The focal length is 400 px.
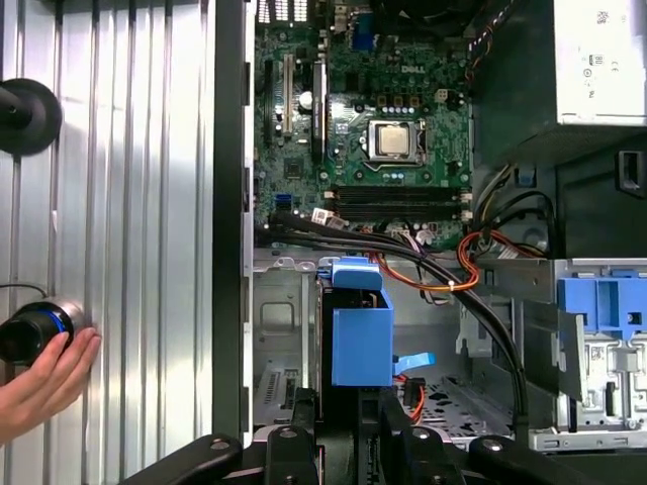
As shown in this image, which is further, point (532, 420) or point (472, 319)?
point (472, 319)

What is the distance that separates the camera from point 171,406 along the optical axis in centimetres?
43.5

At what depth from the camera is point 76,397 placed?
415mm

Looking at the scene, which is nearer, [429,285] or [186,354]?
[429,285]

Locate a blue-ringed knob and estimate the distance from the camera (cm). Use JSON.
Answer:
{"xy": [30, 327], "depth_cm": 38.0}

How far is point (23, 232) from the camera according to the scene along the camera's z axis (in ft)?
1.405

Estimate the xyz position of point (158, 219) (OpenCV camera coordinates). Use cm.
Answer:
(-18.2, -3.1, 43.9)

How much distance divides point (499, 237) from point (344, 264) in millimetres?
311

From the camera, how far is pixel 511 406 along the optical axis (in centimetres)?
36.1

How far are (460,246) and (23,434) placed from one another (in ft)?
1.657

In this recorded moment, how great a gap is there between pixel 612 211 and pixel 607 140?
69 mm

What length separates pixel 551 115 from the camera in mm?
313

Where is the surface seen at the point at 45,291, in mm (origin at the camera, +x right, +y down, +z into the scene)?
(-300, 47, 426)

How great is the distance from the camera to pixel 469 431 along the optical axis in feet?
1.046

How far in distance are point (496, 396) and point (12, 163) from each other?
561 millimetres

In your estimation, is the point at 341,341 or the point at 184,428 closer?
the point at 341,341

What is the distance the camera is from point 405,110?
43.6cm

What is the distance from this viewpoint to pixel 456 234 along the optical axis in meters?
0.442
